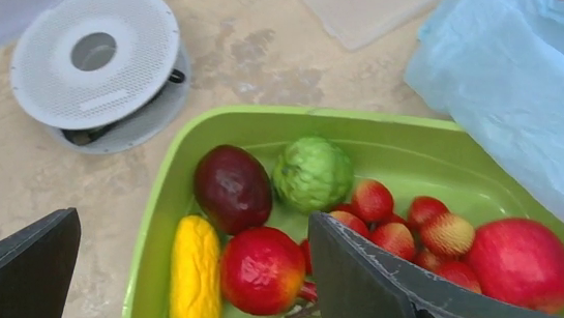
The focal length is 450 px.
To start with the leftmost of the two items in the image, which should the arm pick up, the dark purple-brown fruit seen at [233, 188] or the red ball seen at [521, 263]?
the dark purple-brown fruit

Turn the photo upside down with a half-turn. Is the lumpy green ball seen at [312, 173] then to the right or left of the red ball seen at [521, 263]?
right

